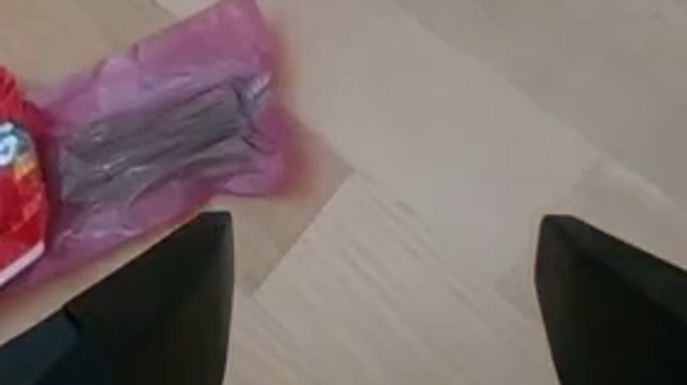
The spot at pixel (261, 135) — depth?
approx. 9.3 inches
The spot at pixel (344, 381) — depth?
approx. 8.6 inches
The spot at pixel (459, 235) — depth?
approx. 8.6 inches
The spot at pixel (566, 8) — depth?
approx. 8.8 inches
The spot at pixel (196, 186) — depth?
approx. 9.3 inches
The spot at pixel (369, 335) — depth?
approx. 8.7 inches
